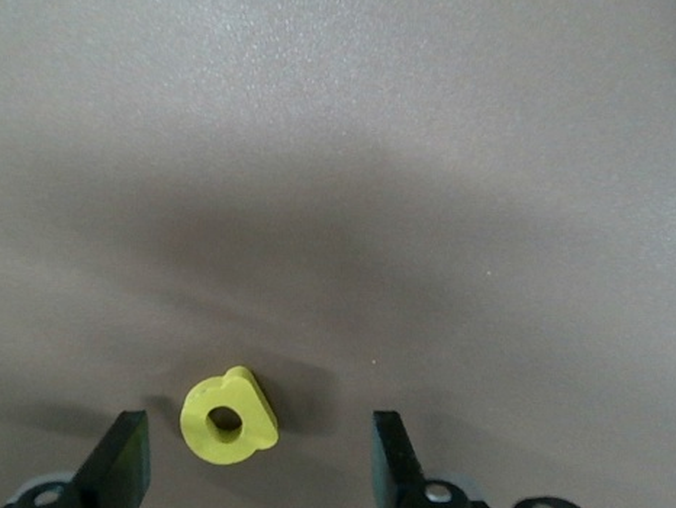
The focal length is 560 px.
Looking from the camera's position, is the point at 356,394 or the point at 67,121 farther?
the point at 356,394

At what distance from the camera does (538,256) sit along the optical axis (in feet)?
0.543

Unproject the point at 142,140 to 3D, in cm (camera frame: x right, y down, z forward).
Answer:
(-5.3, -3.1, 14.7)

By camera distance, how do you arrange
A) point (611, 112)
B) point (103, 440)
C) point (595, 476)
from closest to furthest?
1. point (103, 440)
2. point (611, 112)
3. point (595, 476)

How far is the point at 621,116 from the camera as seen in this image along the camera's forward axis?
158 millimetres

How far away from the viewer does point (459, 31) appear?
5.85 inches

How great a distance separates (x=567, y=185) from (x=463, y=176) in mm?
30

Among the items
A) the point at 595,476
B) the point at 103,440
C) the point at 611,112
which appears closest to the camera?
the point at 103,440

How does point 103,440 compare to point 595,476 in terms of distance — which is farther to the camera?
point 595,476

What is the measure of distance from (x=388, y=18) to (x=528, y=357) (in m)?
0.106

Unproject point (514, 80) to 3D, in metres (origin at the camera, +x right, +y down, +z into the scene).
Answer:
(0.047, -0.047, 0.153)

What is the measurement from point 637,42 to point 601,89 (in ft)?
0.049

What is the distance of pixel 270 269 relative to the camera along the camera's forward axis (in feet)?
0.522

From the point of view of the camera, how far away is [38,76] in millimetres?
140

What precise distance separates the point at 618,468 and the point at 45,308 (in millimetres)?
180

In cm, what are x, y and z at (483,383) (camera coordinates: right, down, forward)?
(4.3, 3.9, 17.4)

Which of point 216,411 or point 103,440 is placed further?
point 216,411

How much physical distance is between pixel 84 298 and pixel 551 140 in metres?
0.138

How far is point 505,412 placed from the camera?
0.176 meters

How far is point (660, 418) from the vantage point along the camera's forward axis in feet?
0.595

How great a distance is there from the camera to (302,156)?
152mm

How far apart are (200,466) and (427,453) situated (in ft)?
0.227

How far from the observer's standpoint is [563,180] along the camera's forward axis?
6.34 inches
